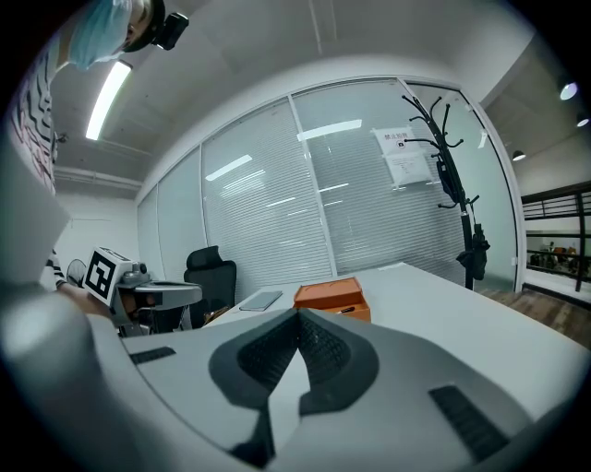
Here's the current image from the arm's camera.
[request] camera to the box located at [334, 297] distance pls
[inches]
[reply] 17.8
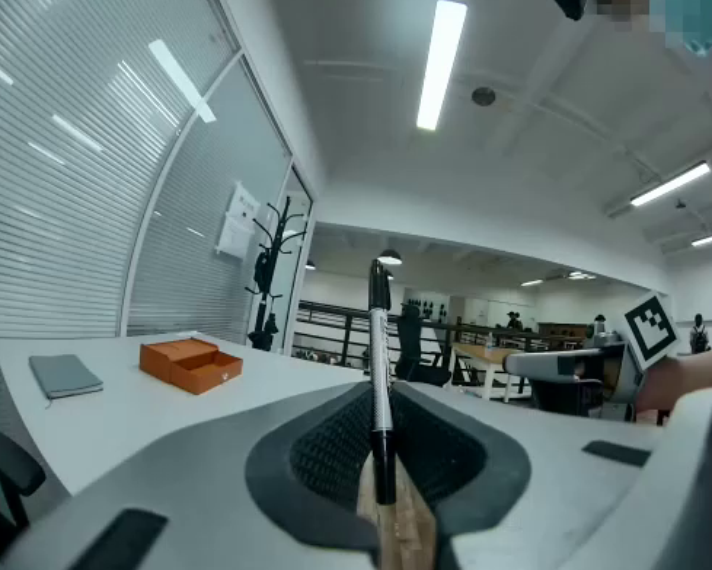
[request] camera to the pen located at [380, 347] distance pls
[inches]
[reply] 4.8
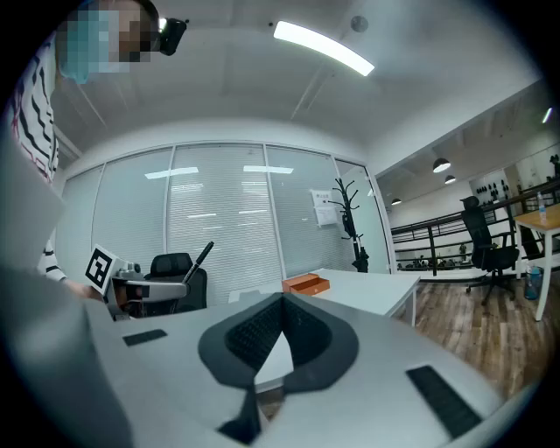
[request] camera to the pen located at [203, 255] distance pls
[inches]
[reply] 8.6
